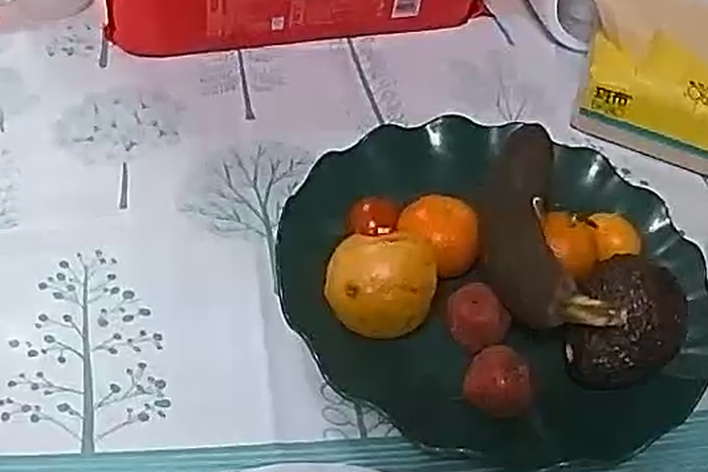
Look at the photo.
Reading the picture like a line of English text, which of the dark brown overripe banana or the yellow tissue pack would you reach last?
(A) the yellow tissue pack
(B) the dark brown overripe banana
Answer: A
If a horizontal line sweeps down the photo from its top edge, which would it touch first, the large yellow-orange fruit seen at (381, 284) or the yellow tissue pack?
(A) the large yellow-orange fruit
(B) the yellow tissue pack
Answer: B
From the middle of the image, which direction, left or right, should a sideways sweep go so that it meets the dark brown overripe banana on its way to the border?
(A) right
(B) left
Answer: A
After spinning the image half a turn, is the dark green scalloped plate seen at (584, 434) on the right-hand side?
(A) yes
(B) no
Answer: B
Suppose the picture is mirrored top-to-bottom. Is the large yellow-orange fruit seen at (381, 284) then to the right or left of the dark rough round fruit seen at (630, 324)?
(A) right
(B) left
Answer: B
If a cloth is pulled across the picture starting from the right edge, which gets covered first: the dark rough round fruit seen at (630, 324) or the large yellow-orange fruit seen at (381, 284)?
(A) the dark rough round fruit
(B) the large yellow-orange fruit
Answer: A
